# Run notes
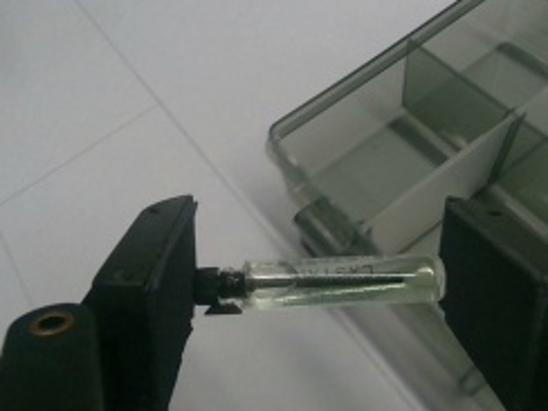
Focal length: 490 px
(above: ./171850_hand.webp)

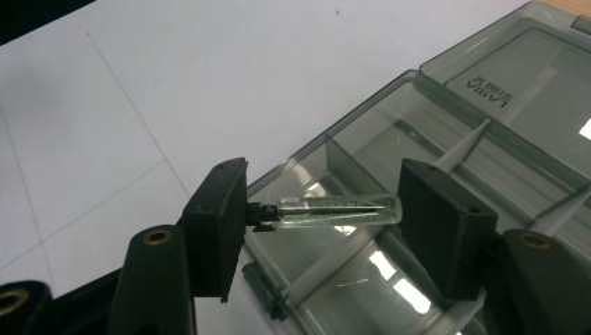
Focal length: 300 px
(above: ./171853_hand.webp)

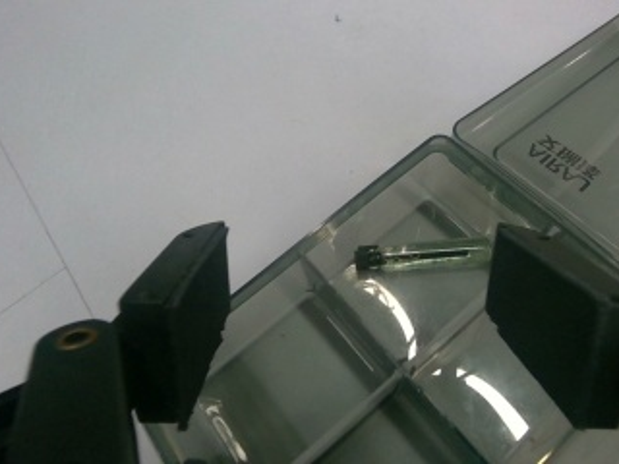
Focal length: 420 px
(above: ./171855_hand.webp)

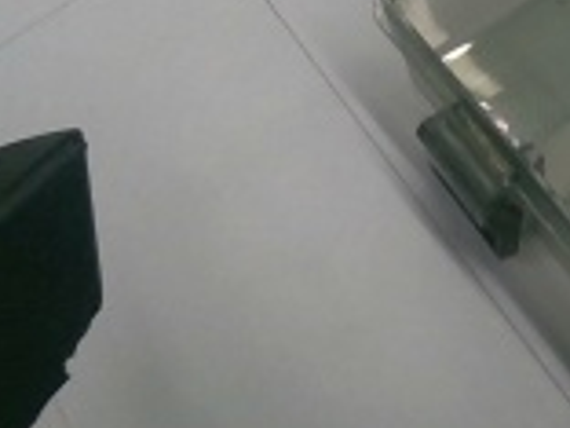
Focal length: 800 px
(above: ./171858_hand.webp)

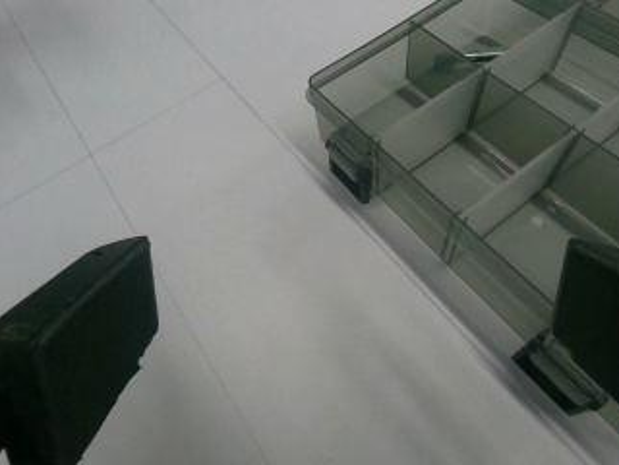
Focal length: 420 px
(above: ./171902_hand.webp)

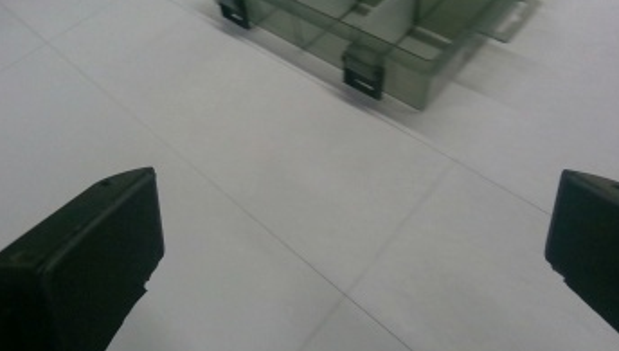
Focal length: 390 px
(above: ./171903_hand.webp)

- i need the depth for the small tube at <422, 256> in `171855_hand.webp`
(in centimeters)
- Approximately 16.7 cm
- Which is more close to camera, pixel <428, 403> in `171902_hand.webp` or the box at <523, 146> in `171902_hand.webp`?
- Pixel <428, 403> in `171902_hand.webp`
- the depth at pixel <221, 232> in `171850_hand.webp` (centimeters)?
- Approximately 19.8 cm
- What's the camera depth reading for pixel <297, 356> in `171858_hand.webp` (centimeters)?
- Approximately 17.9 cm
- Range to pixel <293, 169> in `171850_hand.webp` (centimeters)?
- Approximately 15.9 cm
